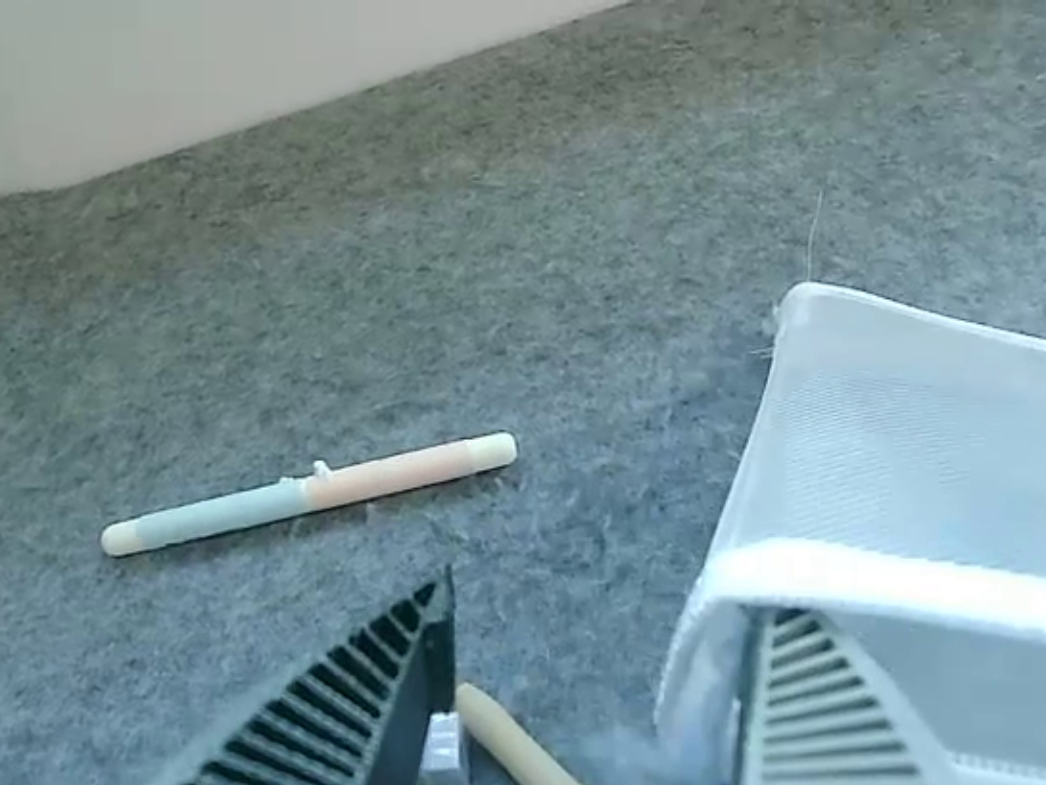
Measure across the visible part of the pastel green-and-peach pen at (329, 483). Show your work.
True span ≈ 14.2 cm
Edge pixels: (103, 536), (514, 441)
Span in pixels = √((514 - 103)² + (536 - 441)²) = 422 px
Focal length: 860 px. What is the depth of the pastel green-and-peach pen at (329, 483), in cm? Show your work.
Depth = focal length × true span / span in pixels = 860 × 14.2 / 422 = 28.9 cm
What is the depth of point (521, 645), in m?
0.252
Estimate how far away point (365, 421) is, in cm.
31.6
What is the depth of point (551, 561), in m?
0.267
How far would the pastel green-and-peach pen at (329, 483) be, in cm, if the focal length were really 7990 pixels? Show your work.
Depth = focal length × true span / span in pixels = 7990 × 14.2 / 422 = 268.9 cm
